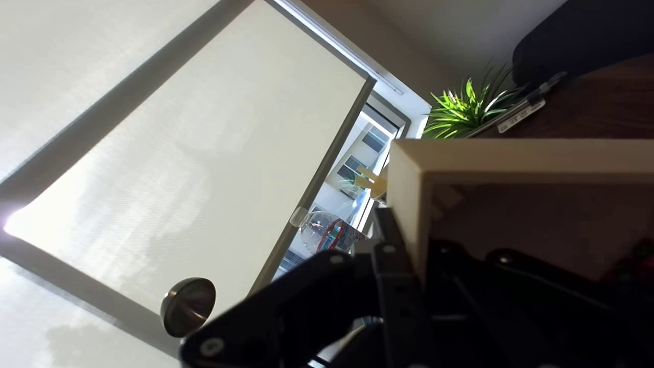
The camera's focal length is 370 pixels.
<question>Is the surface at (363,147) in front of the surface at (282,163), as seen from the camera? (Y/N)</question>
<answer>N</answer>
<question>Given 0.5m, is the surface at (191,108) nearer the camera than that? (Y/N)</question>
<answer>N</answer>
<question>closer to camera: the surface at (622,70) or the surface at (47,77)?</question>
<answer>the surface at (622,70)</answer>
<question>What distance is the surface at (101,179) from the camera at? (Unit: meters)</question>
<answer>1.051m</answer>
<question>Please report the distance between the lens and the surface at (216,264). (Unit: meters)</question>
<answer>1.129m</answer>
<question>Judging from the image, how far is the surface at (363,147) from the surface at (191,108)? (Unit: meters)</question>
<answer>1.068m</answer>
